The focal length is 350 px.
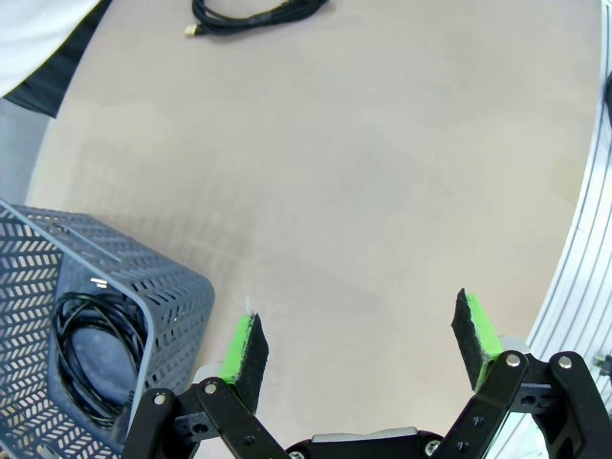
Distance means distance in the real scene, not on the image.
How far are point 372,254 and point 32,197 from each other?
427 mm

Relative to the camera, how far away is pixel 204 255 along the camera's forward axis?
0.320m

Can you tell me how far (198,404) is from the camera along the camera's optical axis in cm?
8.8

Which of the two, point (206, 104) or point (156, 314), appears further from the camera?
point (206, 104)

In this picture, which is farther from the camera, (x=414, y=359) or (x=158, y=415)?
(x=414, y=359)

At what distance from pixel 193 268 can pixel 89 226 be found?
11.7cm

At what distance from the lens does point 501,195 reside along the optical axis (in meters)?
0.284

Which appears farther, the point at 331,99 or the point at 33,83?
the point at 33,83

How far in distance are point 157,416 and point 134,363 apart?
0.884ft

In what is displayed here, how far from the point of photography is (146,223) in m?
0.328

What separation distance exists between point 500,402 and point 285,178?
0.265 meters

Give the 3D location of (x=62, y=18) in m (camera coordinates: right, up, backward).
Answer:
(-0.299, 0.265, -0.285)

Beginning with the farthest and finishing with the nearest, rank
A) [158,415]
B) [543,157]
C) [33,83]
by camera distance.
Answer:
[33,83] → [543,157] → [158,415]

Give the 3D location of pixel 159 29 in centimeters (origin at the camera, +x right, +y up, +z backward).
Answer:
(-17.0, 23.7, -32.4)

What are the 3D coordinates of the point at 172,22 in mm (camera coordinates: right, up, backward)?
(-153, 242, -322)

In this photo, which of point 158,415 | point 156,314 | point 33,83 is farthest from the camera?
point 33,83

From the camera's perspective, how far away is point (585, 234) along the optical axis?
0.276 meters

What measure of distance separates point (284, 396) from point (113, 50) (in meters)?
0.439

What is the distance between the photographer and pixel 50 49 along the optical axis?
0.986ft

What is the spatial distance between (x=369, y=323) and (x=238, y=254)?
13.5 centimetres

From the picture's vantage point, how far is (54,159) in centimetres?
34.7

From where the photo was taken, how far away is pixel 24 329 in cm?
30.0

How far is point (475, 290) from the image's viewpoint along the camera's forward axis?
0.289 meters
